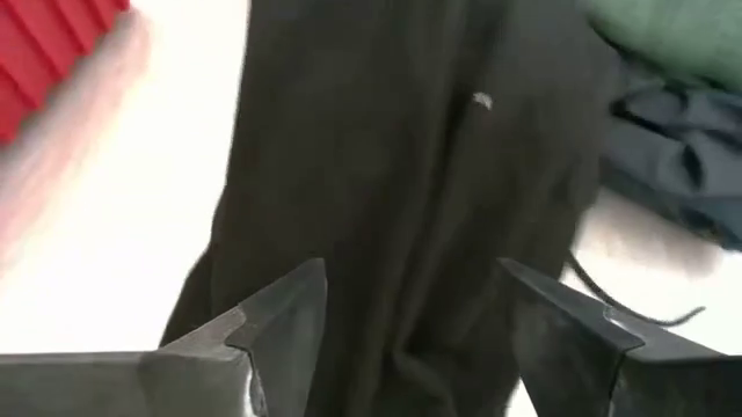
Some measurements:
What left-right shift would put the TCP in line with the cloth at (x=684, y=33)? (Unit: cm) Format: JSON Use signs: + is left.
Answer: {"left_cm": -16.5}
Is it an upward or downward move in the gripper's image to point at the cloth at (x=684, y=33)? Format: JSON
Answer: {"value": "up"}
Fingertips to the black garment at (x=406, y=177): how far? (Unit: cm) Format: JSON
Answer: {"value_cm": 10.4}
